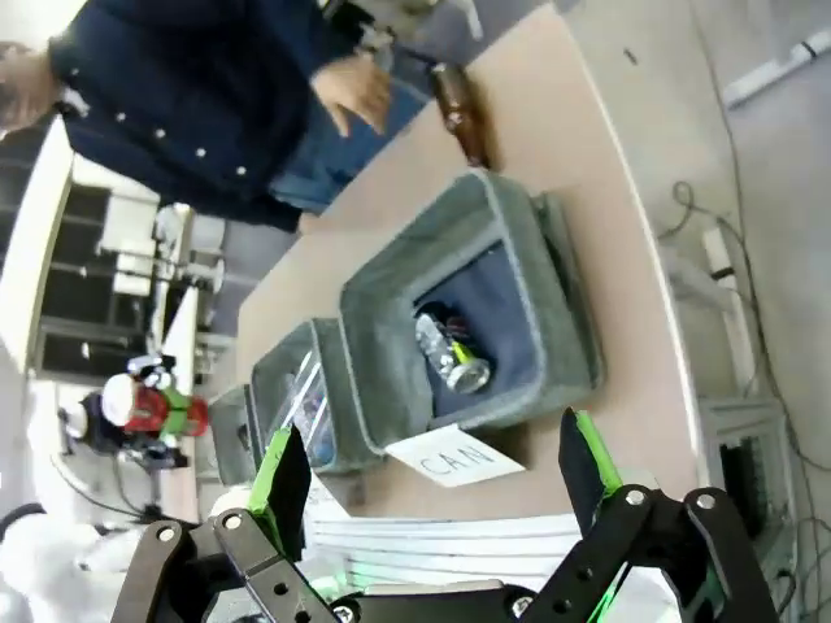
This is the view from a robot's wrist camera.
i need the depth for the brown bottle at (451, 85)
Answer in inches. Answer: 22.4 in
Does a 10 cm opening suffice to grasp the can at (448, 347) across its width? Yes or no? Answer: Yes
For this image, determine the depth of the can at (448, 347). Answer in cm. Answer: 51.7 cm
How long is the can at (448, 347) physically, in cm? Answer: 11.8 cm
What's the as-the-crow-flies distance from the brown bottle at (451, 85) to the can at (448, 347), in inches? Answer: 13.5 in
